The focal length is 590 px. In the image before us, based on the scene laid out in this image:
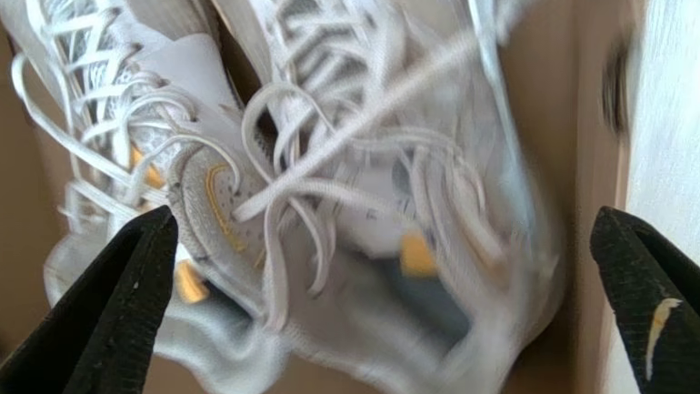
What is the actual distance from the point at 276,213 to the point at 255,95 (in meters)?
0.06

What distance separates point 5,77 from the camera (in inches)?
13.04

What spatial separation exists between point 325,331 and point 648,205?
0.18 m

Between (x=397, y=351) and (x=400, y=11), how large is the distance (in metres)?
0.13

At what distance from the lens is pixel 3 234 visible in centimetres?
32.9

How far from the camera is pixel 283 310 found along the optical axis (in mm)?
224

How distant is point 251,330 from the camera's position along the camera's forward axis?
23.8cm

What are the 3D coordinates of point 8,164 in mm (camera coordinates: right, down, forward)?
(-197, -19, 334)

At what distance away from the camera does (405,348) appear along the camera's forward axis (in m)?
0.22

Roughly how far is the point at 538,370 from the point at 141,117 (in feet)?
0.66

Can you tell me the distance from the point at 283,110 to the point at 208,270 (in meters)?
0.07

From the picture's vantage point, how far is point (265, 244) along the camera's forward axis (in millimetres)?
228

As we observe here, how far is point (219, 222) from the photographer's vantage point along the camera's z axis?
22.9cm

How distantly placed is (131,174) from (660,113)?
245mm

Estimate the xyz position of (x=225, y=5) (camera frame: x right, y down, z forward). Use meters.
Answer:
(-0.053, -0.080, 0.252)

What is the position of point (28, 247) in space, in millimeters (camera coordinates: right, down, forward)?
(-192, 31, 343)

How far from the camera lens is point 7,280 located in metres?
0.33

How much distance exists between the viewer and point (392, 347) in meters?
0.22
